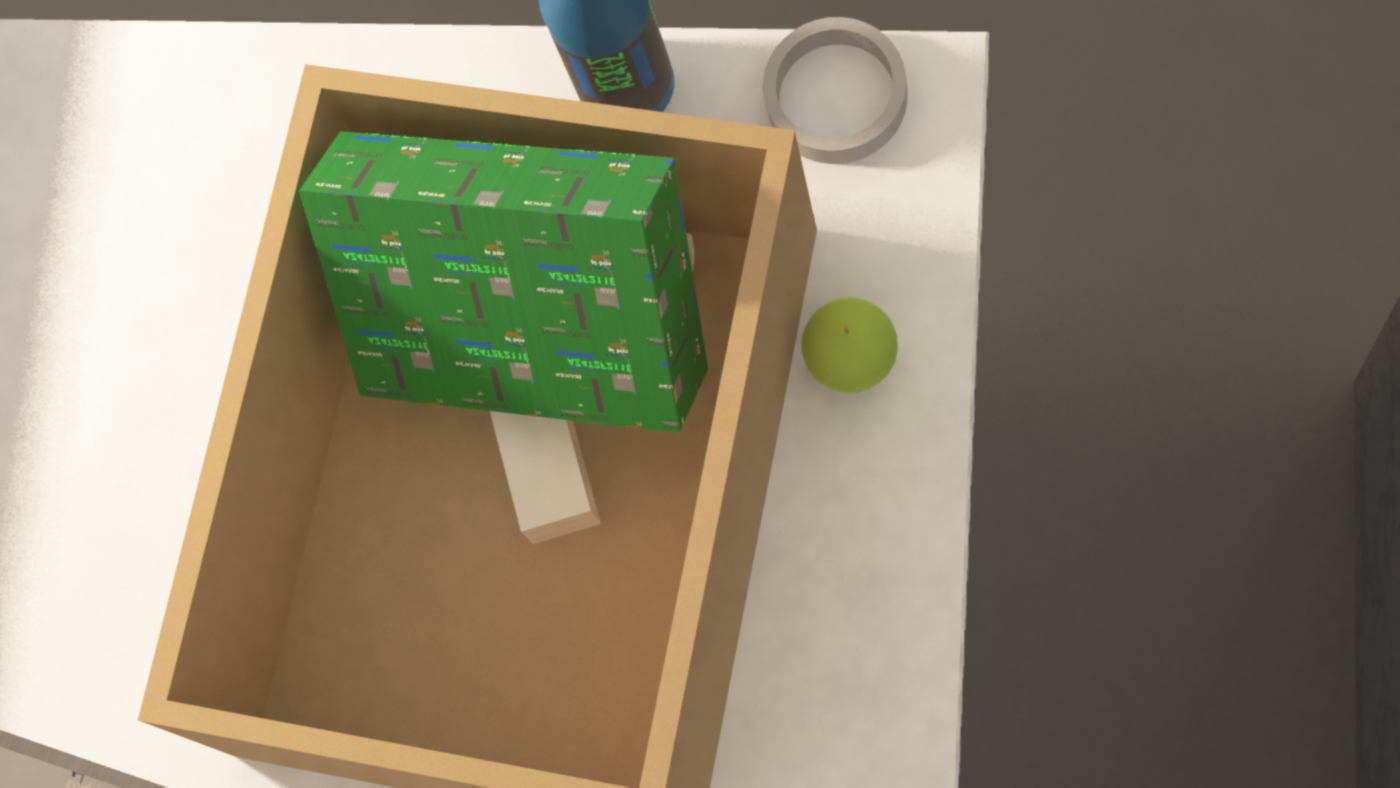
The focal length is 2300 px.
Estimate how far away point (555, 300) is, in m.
1.33
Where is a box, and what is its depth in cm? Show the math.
Pixel: (510, 278)
Opposite edges: (322, 267), (696, 297)
Size in the image = √((696 − 322)² + (297 − 267)²) = 375 px
True size ≈ 22.3 cm
Depth = focal length × true size / size in the image = 2300 × 22.3 / 375 = 136.8 cm
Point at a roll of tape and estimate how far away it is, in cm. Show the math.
Pixel: (828, 37)
Opposite edges: (822, 19), (848, 162)
Size in the image = √((848 − 822)² + (162 − 19)²) = 145 px
True size ≈ 9.8 cm
Depth = focal length × true size / size in the image = 2300 × 9.8 / 145 = 155.4 cm
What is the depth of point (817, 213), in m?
1.50
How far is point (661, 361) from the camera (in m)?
1.34
